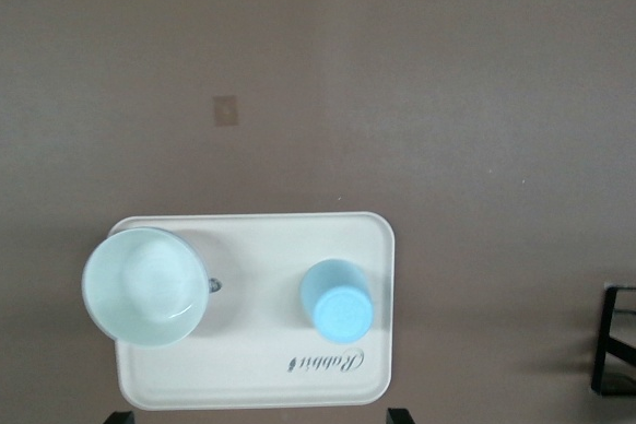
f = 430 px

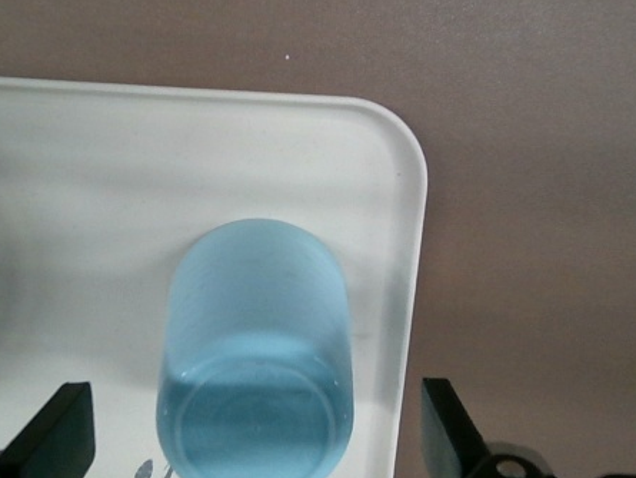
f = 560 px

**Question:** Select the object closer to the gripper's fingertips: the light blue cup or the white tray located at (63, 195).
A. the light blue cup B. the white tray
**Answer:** A.

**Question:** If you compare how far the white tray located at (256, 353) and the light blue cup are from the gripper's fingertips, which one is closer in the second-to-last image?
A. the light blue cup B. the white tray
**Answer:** A.

